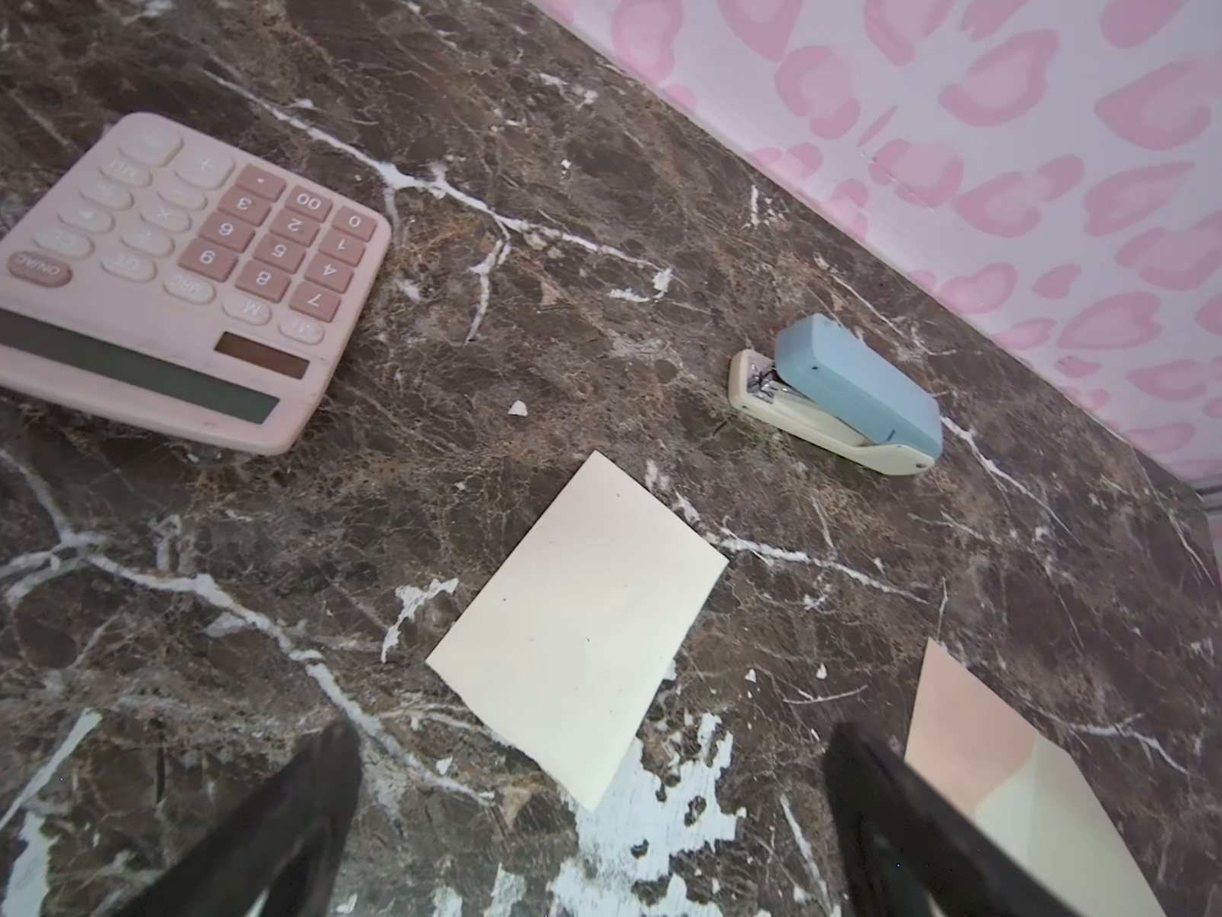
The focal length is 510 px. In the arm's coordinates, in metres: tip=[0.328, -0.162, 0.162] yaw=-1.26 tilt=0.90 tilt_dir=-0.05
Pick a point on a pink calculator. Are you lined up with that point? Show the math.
Pink calculator: pixel (154, 277)
Spot straight below the gripper: (442, 703)
Error right in the picture ≈ -0.131 m
Error up in the picture ≈ 0.152 m
Picture right, in the arm's axes = (cos(yaw), sin(yaw)) = (cos(-1.26), sin(-1.26)) = (0.306, -0.952)
Picture up, in the arm's axes = (-sin(yaw), cos(yaw)) = (0.952, 0.306)
Move = error right × picture right + error up × picture up = -0.131 × (0.306, -0.952) + 0.152 × (0.952, 0.306) = (0.105, 0.171) m
New position = tip + move = (0.328, -0.162) + (0.105, 0.171) = (0.433, 0.009) m
Distance to move = √(0.105² + 0.171²) = 0.201 m
Lined up (within 0.02 m)? 0.201 ≥ 0.02, so no
